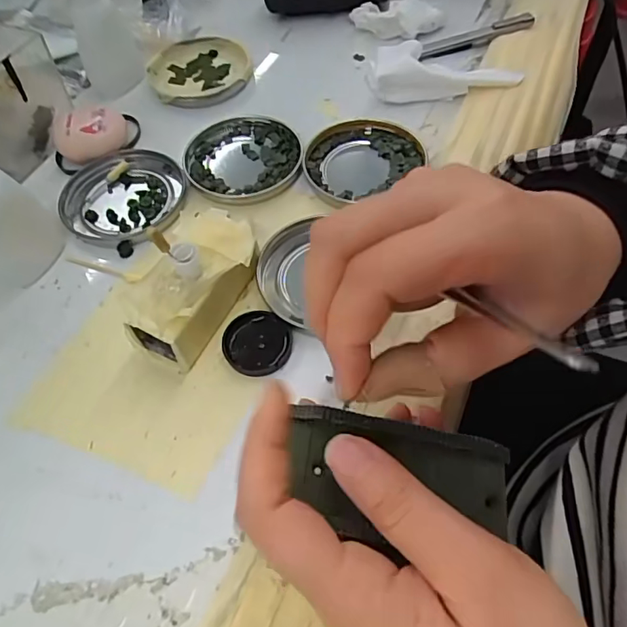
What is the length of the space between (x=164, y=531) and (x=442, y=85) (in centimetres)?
33.4

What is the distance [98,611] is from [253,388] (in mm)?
112

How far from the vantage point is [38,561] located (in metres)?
0.23

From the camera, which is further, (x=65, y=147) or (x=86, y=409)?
(x=65, y=147)

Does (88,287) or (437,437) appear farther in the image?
(88,287)

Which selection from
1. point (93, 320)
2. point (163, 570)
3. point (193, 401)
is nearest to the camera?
point (163, 570)

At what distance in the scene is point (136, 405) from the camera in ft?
0.88

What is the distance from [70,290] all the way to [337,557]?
22.6 cm

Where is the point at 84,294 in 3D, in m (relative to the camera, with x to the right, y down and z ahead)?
(-0.133, -0.011, 0.304)

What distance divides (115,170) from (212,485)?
223mm

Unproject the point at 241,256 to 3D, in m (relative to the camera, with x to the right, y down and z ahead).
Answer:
(-0.037, -0.029, 0.268)

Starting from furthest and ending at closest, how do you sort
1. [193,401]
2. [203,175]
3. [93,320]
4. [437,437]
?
[203,175]
[93,320]
[193,401]
[437,437]

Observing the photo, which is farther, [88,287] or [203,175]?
[203,175]

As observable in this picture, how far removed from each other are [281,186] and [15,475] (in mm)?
217

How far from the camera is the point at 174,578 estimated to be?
8.82 inches

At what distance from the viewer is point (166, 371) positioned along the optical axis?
27.4 cm

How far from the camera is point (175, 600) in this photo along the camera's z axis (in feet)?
0.72

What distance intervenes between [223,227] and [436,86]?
20.3 centimetres

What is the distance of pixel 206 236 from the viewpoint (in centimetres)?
27.9

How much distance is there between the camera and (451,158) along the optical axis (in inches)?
13.71

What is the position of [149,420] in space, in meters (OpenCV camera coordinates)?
(-0.081, 0.053, 0.262)

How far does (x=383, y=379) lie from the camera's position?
0.551 feet

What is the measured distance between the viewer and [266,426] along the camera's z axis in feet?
0.57
